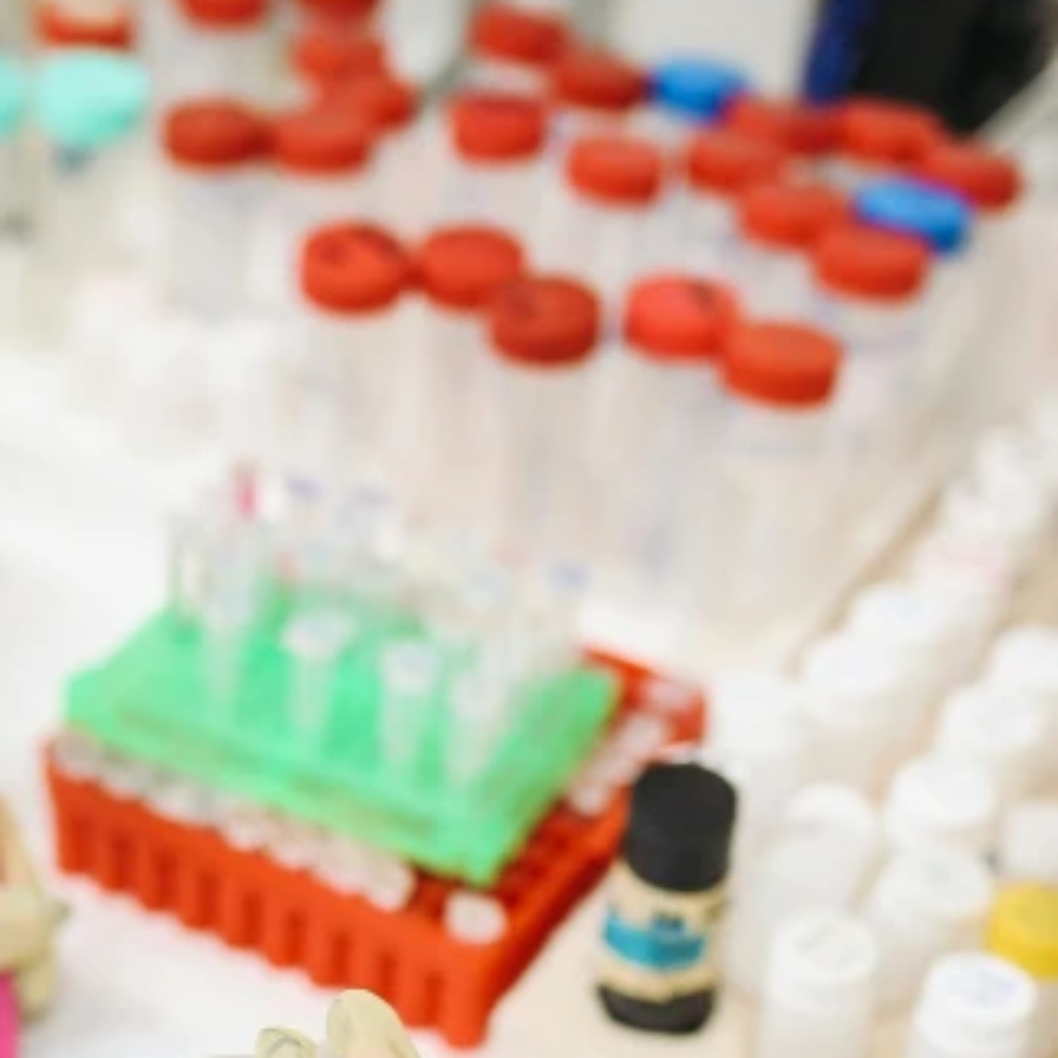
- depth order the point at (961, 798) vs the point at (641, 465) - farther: the point at (641, 465)
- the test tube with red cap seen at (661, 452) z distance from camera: 98.9 cm
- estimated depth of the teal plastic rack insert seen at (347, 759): 87.0 cm
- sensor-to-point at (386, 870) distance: 86.5 cm
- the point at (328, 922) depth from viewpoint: 86.6 cm
